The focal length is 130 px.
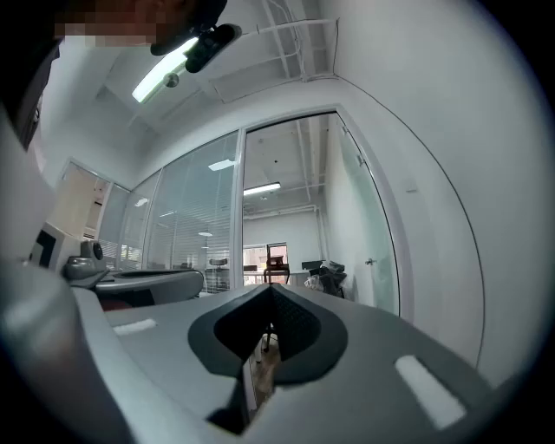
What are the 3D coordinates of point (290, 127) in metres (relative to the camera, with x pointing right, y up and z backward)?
(0.350, 1.960, -2.472)

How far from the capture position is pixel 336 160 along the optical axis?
2.385m

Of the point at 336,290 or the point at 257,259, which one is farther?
the point at 257,259

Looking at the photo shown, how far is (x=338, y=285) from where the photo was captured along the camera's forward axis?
95.10 inches

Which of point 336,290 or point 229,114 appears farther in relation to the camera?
point 336,290

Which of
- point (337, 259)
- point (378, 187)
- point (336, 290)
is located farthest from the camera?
point (337, 259)

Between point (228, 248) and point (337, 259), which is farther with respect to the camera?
point (337, 259)

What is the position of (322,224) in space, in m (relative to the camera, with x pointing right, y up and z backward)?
(1.735, -0.194, -4.645)

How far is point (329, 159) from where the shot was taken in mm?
2860

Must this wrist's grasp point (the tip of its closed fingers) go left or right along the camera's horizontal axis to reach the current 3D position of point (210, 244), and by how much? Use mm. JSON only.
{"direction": "left", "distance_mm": 483}

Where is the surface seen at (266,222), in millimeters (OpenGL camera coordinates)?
(-321, -145, -5309)

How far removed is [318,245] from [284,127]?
12.331ft

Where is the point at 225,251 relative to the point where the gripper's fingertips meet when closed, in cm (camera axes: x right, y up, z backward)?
(-33.9, -17.9, -77.0)

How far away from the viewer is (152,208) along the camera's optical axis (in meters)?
1.390

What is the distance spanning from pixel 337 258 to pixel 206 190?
3.671 meters

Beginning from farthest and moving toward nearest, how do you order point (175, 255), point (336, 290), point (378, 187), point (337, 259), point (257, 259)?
point (257, 259), point (337, 259), point (336, 290), point (175, 255), point (378, 187)

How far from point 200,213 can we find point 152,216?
0.984 m

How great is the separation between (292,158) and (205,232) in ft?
10.628

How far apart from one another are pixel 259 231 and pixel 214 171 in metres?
4.257

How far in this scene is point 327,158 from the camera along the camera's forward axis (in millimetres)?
3091

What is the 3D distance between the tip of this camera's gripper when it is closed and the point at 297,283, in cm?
470.9

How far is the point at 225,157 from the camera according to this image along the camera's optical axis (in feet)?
3.755

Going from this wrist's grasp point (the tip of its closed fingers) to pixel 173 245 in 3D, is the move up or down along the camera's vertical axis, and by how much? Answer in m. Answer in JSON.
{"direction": "down", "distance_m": 0.208}

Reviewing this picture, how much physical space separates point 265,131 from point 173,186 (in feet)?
7.366

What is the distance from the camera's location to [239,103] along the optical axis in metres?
1.427

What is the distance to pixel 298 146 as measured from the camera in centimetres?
305.1

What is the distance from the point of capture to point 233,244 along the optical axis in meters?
0.853
